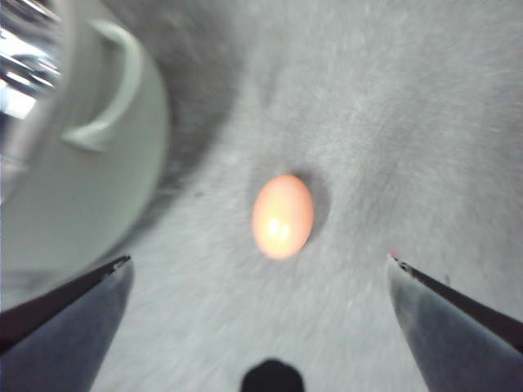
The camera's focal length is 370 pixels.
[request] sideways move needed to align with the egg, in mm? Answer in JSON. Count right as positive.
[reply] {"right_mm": 11}
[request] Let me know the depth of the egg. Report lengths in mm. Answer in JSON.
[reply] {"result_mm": 250}
